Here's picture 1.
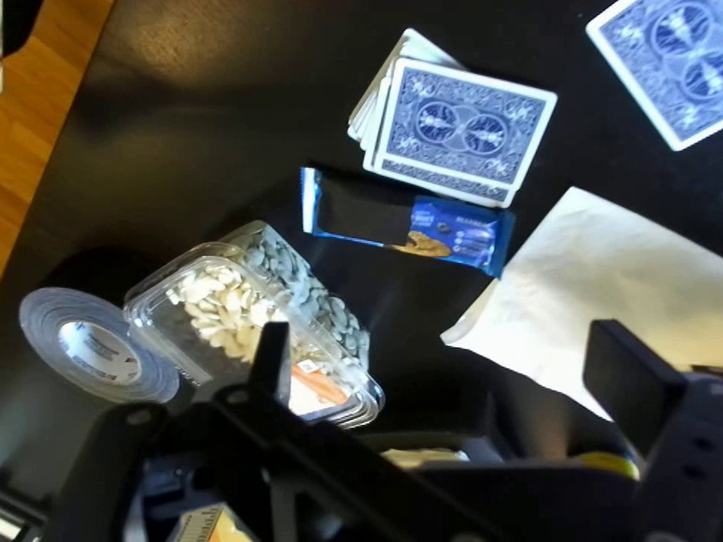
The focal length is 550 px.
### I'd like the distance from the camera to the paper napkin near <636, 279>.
Approx. 37.0 cm

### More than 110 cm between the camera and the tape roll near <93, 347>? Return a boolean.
False

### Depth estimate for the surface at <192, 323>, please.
Approx. 40.4 cm

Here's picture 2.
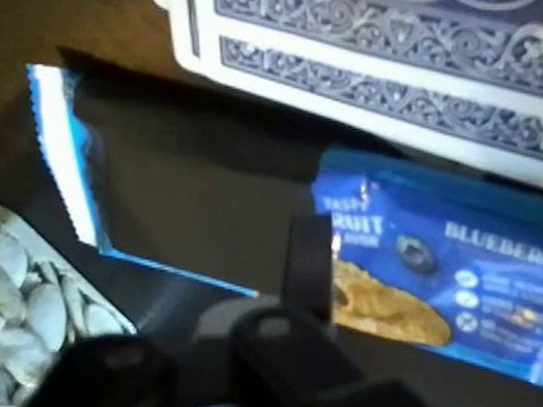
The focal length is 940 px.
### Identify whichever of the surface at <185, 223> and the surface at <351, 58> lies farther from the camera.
The surface at <185, 223>

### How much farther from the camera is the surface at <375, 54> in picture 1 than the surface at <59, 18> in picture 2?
9.9 cm

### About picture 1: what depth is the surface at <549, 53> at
Approx. 29.4 cm

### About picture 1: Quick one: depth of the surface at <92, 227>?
Approx. 45.8 cm

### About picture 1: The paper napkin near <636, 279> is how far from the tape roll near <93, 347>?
Approx. 45.4 cm

